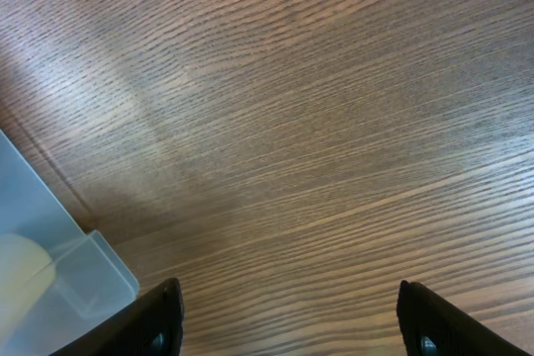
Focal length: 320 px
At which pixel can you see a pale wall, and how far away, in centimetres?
I can't answer that: there isn't a pale wall in the photo.
